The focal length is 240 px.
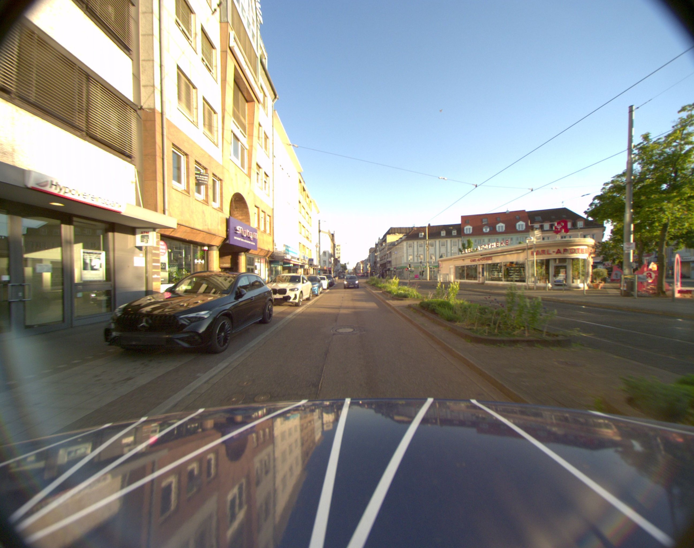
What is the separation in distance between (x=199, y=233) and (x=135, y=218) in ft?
14.4

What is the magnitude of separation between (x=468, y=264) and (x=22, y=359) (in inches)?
1418

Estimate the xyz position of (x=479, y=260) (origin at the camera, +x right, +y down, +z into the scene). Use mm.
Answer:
(16006, -1979, 29692)

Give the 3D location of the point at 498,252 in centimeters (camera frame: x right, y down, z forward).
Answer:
(1580, -253, 2573)

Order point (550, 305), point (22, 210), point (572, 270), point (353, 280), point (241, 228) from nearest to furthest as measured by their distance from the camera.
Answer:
1. point (22, 210)
2. point (550, 305)
3. point (241, 228)
4. point (572, 270)
5. point (353, 280)

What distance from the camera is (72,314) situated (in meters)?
6.50

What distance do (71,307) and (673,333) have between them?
16.1 metres

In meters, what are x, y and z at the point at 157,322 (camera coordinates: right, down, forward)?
(-3.22, 0.76, 4.10)

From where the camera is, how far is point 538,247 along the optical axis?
20.5m

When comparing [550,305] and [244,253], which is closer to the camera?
[550,305]

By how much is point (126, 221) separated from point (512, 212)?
7693cm

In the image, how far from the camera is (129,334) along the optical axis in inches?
165

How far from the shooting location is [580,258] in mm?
19265

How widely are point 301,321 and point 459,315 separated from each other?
5.23 m

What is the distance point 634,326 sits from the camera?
724cm

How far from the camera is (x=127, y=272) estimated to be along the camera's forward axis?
8.00 meters

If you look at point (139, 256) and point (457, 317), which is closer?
point (457, 317)

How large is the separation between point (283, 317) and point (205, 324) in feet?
17.4

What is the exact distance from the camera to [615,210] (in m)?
14.6

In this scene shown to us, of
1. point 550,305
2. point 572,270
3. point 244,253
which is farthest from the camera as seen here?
point 572,270

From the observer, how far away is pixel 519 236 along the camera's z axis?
58.8 metres

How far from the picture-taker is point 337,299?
52.3ft

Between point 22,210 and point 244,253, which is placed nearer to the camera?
point 22,210
